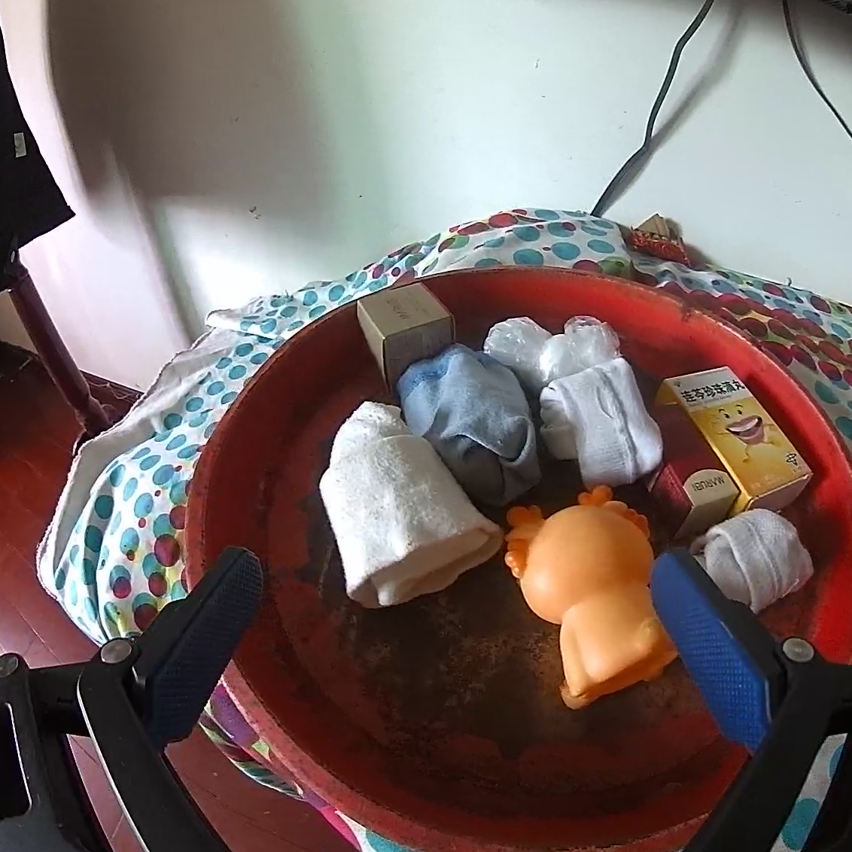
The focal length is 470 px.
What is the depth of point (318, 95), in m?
0.419
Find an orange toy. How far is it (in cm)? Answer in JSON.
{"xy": [580, 564], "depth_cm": 14.9}
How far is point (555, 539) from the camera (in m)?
0.158
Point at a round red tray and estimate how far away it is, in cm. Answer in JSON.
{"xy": [426, 716], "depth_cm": 14.7}
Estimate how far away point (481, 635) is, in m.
0.171
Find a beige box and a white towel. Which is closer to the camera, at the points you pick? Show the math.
Beige box: at (405, 322), depth: about 24.6 cm
White towel: at (409, 530), depth: about 15.5 cm
Compare the depths: 15.5 < 24.6
Answer: white towel
